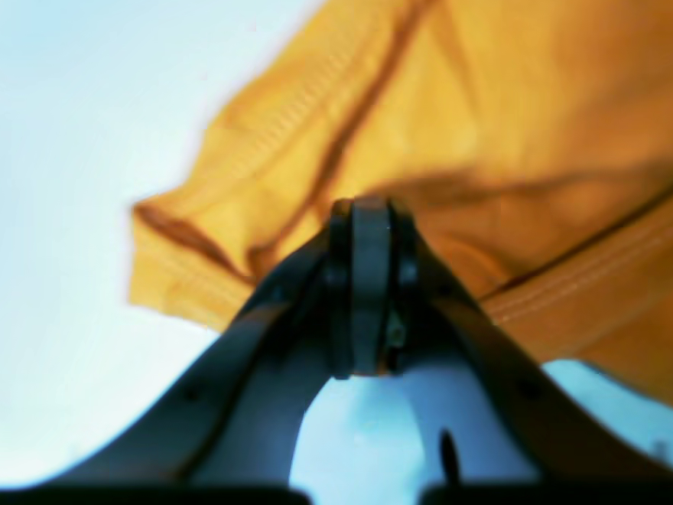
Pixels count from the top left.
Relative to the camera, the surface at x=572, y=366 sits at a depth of 11.5 centimetres.
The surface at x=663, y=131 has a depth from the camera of 12.0 centimetres.
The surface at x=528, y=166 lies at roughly 12.2 centimetres from the camera.
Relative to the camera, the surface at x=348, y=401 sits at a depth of 12.4 centimetres.
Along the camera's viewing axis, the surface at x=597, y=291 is 11.3 centimetres out.
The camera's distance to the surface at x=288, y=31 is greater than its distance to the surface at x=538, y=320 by 2.2 centimetres.
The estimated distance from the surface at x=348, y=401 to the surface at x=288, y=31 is 11.7 centimetres.
